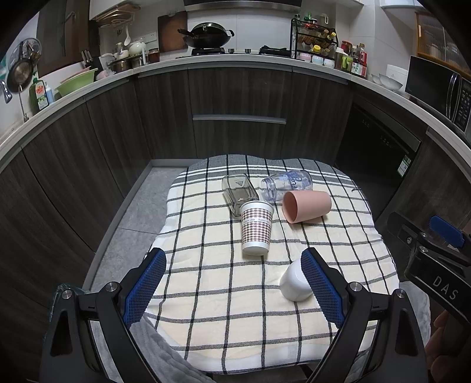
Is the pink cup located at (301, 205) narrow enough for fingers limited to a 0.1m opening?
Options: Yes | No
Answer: Yes
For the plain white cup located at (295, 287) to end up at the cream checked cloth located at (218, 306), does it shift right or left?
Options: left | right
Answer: left
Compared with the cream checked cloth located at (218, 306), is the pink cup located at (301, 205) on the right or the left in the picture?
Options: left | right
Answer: right
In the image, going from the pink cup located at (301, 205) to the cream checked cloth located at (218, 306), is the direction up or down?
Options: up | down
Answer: down
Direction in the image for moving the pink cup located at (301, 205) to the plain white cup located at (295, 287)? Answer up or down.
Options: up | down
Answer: down
